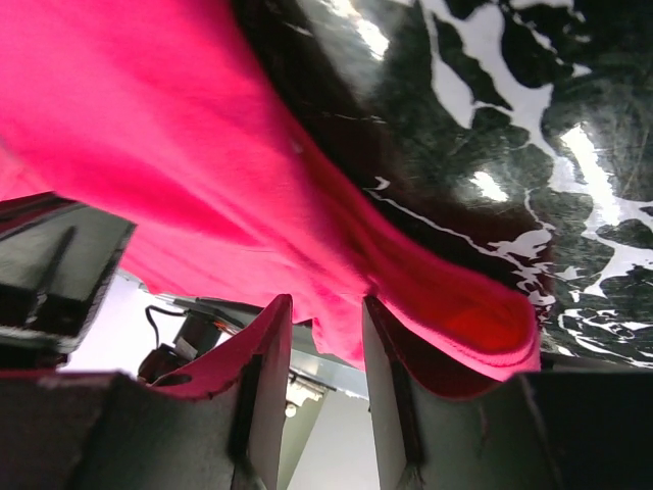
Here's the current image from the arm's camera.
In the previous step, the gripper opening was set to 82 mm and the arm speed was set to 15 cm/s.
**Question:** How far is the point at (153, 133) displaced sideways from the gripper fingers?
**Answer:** Left 1.9 inches

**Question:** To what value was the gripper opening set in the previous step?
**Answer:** The gripper opening was set to 82 mm.

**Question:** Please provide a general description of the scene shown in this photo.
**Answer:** Bright pink fabric stretches across the view, beside and partly over a glossy black surface with white marble-like veining. Two dark gripper fingers reach in from the bottom edge towards the fabric. Behind them, a pale area, a black cable and some dark equipment are visible.

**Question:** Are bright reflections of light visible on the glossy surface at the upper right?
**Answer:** Yes, bright reflections are visible on the glossy surface.

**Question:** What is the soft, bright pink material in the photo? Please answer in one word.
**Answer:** Fabric

